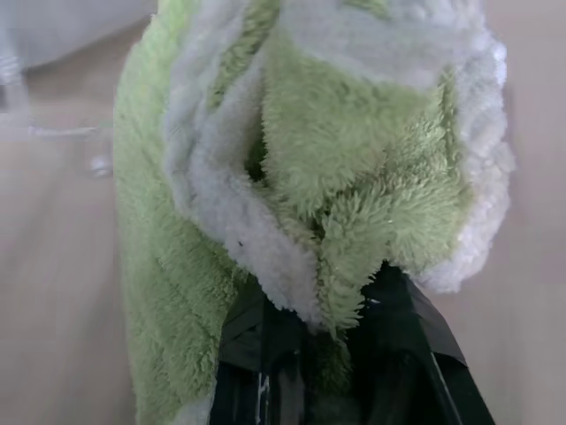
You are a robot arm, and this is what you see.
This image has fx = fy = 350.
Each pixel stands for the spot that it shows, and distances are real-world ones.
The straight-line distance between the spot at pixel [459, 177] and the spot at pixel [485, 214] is 1 centimeter.
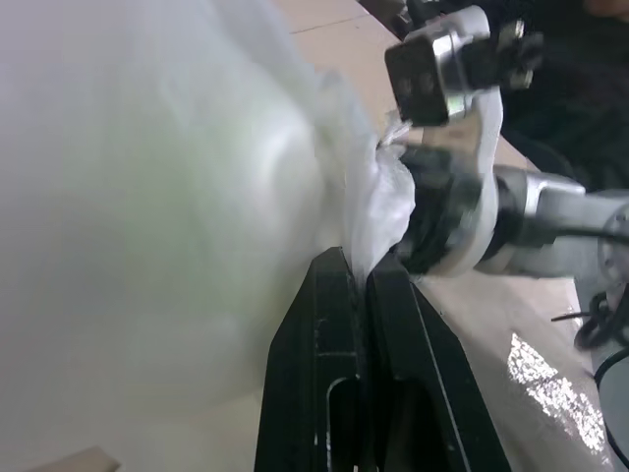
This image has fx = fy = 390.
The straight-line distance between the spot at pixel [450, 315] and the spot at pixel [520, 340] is 7 centimeters.
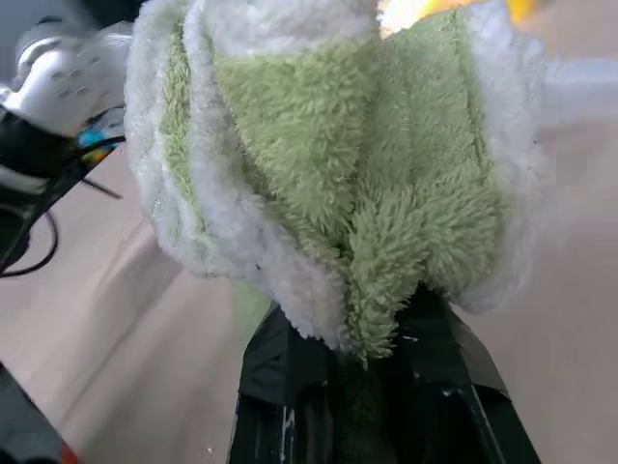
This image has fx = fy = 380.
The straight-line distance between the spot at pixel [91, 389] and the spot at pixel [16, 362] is 13 centimeters.
